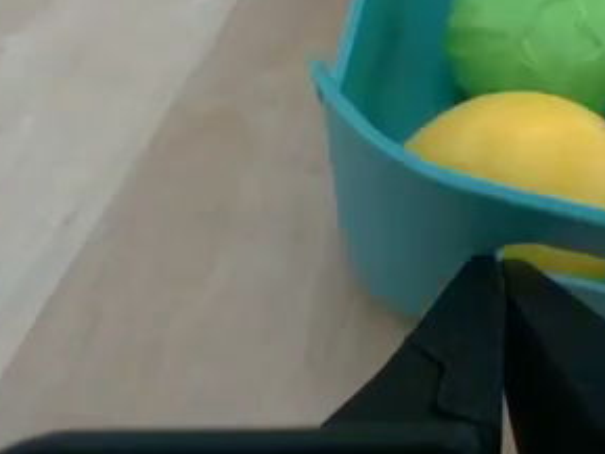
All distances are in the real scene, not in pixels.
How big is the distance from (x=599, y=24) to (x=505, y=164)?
0.176 ft

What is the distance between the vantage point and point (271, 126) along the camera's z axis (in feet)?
0.575

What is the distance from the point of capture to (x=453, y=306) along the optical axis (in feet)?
0.281

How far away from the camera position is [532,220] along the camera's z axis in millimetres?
95

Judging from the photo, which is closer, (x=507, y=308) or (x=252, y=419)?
(x=507, y=308)

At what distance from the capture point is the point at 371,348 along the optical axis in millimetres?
142

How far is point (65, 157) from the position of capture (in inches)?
6.67

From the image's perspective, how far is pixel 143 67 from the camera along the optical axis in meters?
0.186

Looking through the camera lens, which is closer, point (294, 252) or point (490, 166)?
point (490, 166)

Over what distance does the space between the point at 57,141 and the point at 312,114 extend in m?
0.060

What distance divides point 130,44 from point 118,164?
0.041 m

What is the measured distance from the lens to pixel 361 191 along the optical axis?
0.112 meters

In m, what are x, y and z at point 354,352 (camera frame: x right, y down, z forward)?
(0.011, 0.025, 0.141)

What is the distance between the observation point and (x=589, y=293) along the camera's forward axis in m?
0.104

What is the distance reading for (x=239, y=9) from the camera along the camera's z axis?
0.200 m

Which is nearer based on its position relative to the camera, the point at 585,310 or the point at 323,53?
the point at 585,310

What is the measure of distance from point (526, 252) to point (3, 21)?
0.512ft

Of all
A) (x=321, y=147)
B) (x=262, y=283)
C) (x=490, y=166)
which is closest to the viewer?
(x=490, y=166)

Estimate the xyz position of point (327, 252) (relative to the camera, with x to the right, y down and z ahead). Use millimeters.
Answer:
(6, 5, 154)

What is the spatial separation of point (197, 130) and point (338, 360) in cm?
6.9

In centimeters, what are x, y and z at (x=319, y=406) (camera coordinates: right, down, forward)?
(0.4, 3.4, 13.5)

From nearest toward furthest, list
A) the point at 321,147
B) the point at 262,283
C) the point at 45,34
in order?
the point at 262,283, the point at 321,147, the point at 45,34

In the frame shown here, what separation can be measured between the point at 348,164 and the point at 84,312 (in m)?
0.067
